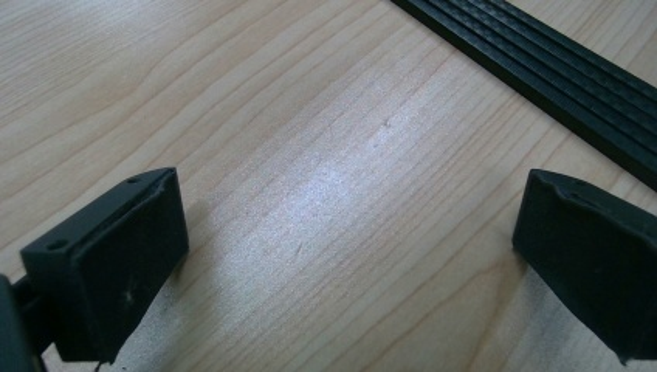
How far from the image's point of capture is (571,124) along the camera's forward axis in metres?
0.108

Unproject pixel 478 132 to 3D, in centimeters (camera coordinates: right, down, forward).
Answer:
(4.9, -1.8, 11.0)

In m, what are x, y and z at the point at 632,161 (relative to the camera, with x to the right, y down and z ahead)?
(0.092, -0.007, 0.101)

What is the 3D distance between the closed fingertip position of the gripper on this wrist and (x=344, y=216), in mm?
16

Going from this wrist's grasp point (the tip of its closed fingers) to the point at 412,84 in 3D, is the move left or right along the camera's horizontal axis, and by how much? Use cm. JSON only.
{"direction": "right", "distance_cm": 1.9}

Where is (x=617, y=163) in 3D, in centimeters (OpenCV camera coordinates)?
(9.0, -0.7, 10.4)

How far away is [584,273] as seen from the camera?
67 millimetres

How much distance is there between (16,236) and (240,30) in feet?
0.317

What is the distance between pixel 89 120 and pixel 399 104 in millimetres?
103

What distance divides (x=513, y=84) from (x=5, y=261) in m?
0.164

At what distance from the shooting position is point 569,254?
7.0 cm

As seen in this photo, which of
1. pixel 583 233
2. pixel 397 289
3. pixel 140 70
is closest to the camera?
pixel 583 233

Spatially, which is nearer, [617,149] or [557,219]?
[557,219]

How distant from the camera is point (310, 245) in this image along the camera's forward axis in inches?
3.74

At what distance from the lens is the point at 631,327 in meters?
0.059

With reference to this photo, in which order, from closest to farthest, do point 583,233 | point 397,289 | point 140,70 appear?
1. point 583,233
2. point 397,289
3. point 140,70

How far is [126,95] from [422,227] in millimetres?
106

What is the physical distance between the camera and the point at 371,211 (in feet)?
0.325

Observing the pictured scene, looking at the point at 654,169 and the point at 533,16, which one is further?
the point at 533,16

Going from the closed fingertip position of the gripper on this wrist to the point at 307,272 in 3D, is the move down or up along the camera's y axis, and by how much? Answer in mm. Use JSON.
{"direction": "down", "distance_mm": 22}

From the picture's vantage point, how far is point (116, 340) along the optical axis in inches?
2.37

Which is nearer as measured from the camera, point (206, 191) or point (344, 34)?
point (206, 191)

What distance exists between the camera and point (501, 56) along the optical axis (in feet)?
0.382

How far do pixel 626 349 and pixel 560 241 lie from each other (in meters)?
0.022

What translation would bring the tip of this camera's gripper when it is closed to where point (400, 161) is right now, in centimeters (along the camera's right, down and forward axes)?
(1.3, -1.0, -0.6)

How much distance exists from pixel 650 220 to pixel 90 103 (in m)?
0.152

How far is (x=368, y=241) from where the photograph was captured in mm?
96
